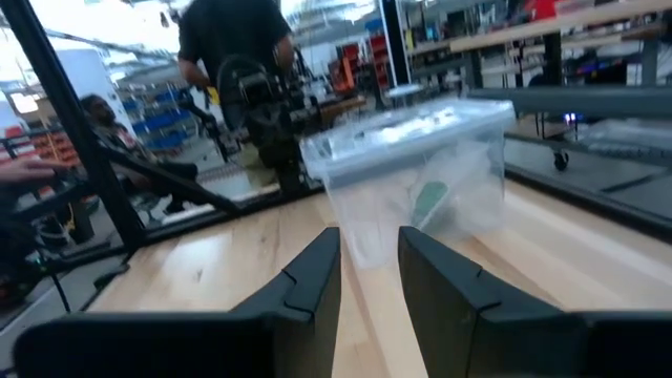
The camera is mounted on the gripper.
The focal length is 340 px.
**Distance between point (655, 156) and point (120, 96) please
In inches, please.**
roughly 203.4 inches

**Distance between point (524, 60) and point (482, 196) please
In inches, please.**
roughly 80.8 inches

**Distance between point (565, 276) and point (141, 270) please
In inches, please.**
roughly 26.2 inches

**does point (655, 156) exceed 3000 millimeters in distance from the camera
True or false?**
false

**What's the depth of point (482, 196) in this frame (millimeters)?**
The camera is 460 millimeters from point (482, 196).

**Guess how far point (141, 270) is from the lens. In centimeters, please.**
It's roughly 63.4 centimeters from the lens.

